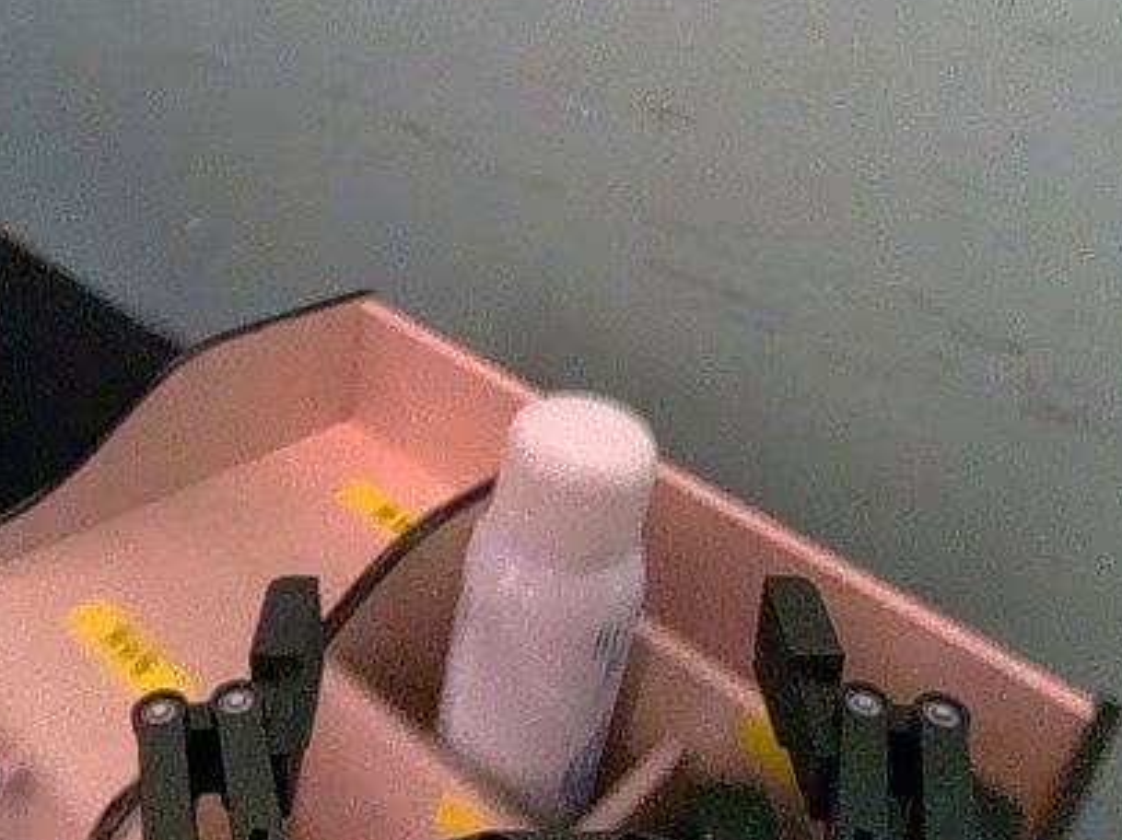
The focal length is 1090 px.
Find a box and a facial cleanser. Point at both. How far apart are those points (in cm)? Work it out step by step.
Box: pixel (167, 573), depth ≈ 34.0 cm
Facial cleanser: pixel (548, 595), depth ≈ 24.5 cm
Difference across the image ≈ 11.7 cm
Depth difference = 34.0 - 24.5 = 9.5 cm
Total distance = √(difference across the image² + depth difference²) = √(11.7² + 9.5²) = 15.1 cm
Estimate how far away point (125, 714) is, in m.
0.29
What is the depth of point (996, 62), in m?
0.33
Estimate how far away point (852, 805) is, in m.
0.12
